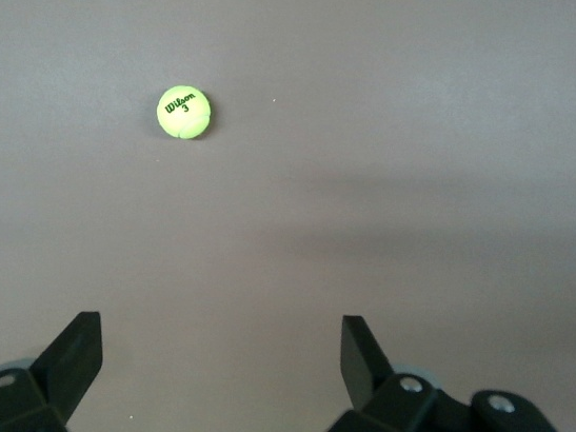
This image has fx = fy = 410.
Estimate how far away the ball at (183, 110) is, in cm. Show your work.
Physical span ~ 6.6 cm
Opposite edges: (183, 85), (183, 138)
Span in pixels = 138 - 85 = 53 px
Depth = focal length * physical span / span in pixels = 410 * 6.6 / 53 = 51.1 cm
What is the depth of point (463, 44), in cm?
56.1
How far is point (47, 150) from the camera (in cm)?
57.5
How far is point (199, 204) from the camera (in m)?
0.588
